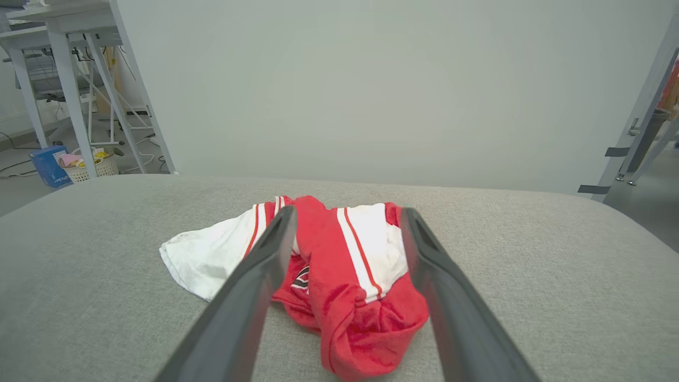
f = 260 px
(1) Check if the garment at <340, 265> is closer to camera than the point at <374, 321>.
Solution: no
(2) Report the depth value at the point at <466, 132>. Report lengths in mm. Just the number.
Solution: 578
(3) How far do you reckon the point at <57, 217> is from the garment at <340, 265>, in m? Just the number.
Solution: 0.49
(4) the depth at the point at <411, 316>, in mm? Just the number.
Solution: 189
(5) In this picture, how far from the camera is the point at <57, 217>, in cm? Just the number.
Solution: 40
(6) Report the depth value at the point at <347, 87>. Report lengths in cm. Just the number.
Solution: 59
